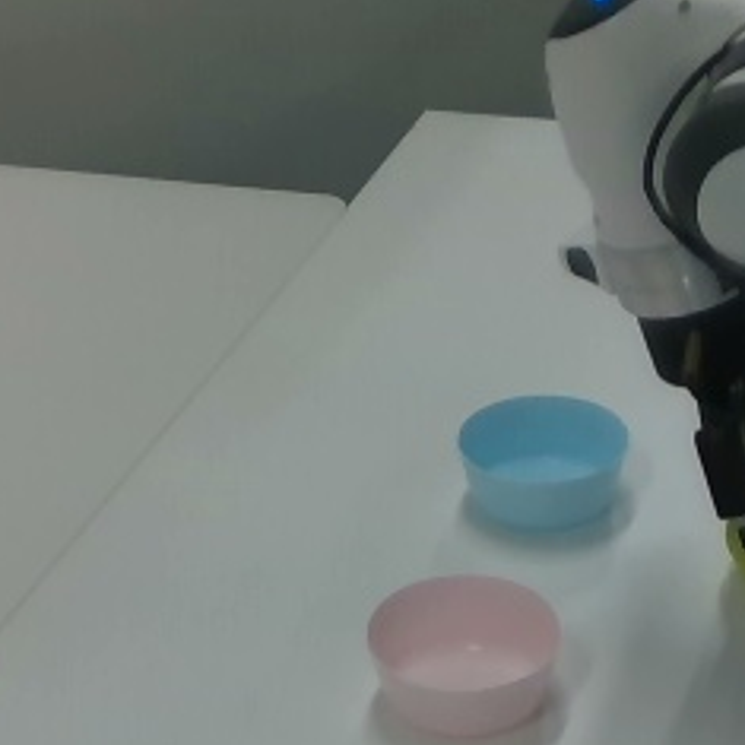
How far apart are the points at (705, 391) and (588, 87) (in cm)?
20.0
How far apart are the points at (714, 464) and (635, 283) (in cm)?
11.5
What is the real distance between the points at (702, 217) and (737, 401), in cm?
19.9
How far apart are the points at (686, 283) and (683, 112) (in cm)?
9.8
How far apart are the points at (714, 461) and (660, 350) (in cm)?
7.2
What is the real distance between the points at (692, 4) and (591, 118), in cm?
7.6
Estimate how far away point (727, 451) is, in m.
1.106
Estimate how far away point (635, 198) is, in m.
1.045
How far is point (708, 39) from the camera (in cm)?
99.6
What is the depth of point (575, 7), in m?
1.017
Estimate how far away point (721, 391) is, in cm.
111.7
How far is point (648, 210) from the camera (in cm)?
104.8
